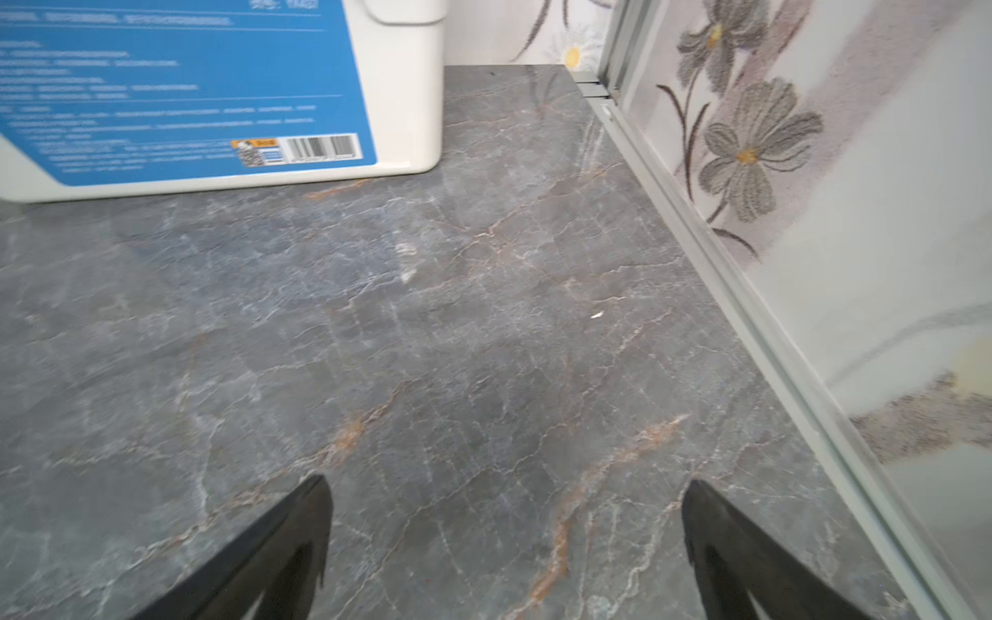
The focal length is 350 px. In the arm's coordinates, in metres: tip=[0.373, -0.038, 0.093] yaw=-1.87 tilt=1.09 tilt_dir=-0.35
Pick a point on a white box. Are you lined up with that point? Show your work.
White box: pixel (396, 107)
Spot straight below the gripper: (486, 530)
Error right in the picture ~ -0.068 m
Error up in the picture ~ 0.207 m
Picture right, in the arm's axes = (cos(yaw), sin(yaw)) = (cos(-1.87), sin(-1.87)) = (-0.295, -0.956)
Picture up, in the arm's axes = (-sin(yaw), cos(yaw)) = (0.956, -0.295)
Move = error right * picture right + error up * picture up = -0.068 * (-0.295, -0.956) + 0.207 * (0.956, -0.295) = (0.218, 0.004) m
Goal = tip + move = (0.373, -0.038) + (0.218, 0.004) = (0.591, -0.034) m
Distance to move = sqrt(0.218**2 + 0.004**2) = 0.218 m
Lined up (within 0.02 m)? 0.218 >= 0.02, so no
